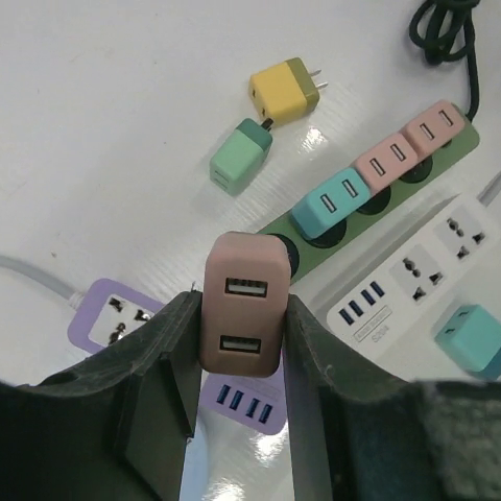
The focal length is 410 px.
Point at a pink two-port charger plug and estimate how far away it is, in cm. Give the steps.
Location: (244, 273)
Endpoints: (237, 375), (251, 234)
Size in the image = √((251 − 237)² + (375 − 234)²) = 142 px
Actual size ≈ 4.4 cm
Distance from the camera = focal length × actual size ÷ size in the image = 410 × 4.4 ÷ 142 = 12.7 cm
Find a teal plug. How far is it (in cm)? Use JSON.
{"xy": [330, 203], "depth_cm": 25.4}
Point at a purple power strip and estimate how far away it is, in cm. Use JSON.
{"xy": [113, 313], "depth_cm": 27.1}
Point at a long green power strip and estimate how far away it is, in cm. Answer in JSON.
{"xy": [332, 238], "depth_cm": 29.8}
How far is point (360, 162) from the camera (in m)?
0.260
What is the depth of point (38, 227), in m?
0.304
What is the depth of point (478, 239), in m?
0.312
